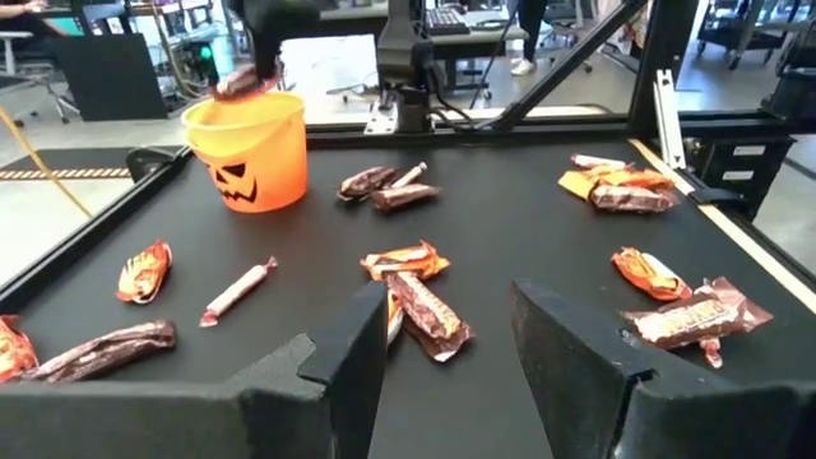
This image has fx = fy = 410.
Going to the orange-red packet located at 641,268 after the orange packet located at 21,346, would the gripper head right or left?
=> Right.
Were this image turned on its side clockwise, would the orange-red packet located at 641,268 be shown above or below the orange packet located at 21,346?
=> Below.
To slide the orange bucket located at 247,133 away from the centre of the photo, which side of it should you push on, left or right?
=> Right.
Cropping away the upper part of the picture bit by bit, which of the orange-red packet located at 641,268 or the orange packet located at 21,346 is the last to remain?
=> The orange packet.
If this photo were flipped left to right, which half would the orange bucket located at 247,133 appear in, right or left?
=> Right.
